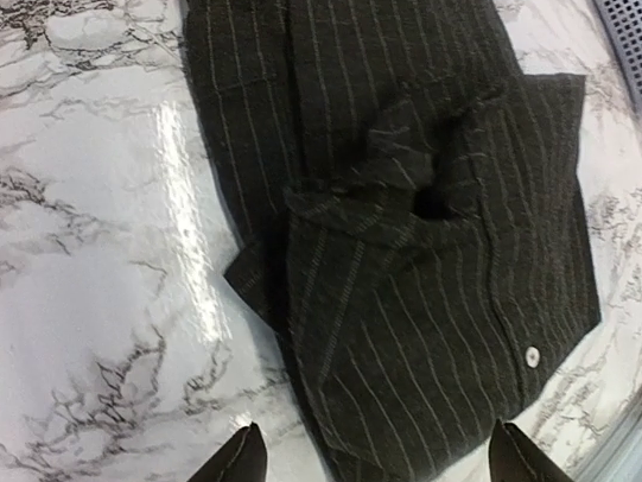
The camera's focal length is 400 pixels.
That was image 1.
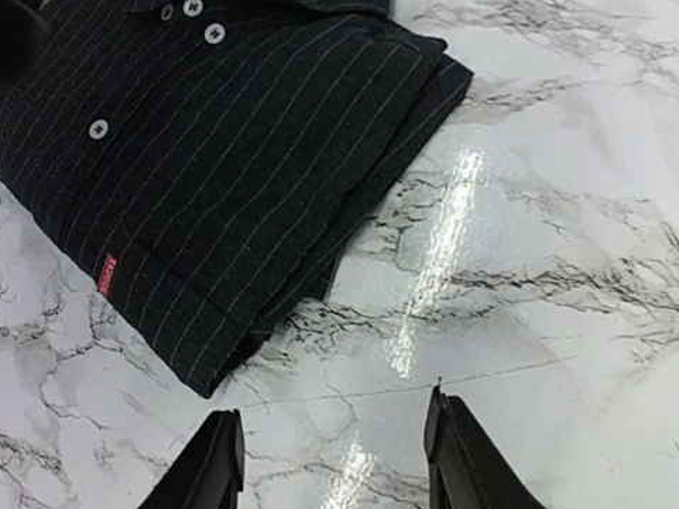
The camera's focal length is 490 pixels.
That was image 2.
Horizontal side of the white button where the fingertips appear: right
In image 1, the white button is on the right.
